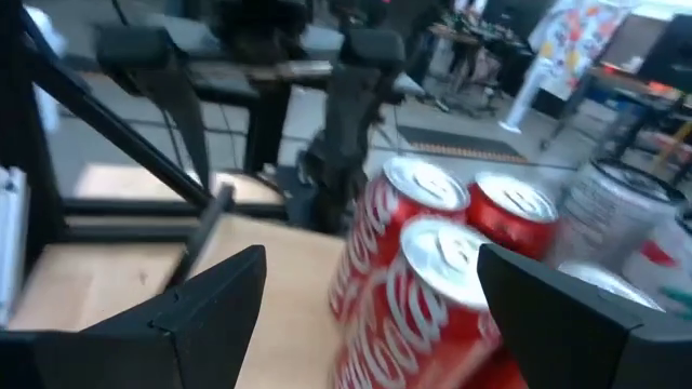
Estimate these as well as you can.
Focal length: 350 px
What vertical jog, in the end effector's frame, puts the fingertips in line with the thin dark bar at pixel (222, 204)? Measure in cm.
5.2 centimetres down.
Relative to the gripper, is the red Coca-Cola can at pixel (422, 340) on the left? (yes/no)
No.
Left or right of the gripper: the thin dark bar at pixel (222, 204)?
Left.
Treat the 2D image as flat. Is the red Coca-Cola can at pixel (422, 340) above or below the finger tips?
Below.
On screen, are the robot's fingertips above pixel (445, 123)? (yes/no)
No.
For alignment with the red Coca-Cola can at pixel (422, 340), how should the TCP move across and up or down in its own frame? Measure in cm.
1.9 centimetres to the right, then 4.3 centimetres down.
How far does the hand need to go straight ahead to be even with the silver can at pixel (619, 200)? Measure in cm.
8.7 centimetres.
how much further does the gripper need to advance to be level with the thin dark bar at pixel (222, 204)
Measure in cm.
17.1 centimetres.
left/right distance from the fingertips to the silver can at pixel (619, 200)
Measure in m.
0.145 metres to the right.
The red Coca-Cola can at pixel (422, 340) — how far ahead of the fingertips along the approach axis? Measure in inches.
0.4 inches.
